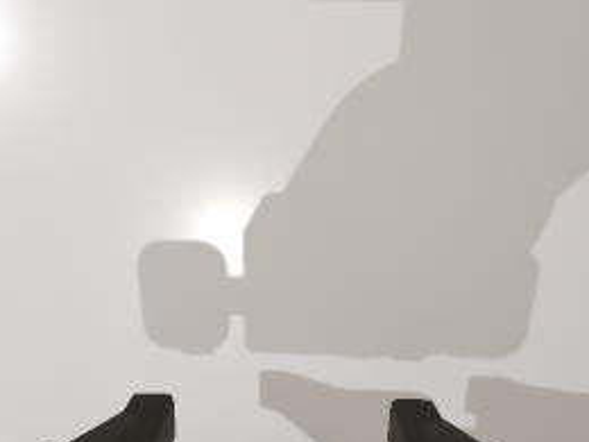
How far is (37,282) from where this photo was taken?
0.468 feet

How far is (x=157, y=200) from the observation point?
138mm

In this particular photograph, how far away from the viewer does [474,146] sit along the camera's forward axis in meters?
0.14

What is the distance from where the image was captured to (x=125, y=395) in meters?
0.15

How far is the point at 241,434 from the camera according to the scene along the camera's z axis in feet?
0.50

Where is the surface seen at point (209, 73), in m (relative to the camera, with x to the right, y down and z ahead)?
(-0.023, -0.038, 0.131)

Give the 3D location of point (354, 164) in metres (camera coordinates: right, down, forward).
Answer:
(0.017, -0.015, 0.136)

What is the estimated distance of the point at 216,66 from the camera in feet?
0.43

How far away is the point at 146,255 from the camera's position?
141 mm

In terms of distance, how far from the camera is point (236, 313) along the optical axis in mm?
145

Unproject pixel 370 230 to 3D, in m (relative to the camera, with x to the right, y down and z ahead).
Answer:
(0.022, 0.004, 0.140)

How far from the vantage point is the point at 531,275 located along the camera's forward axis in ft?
0.47
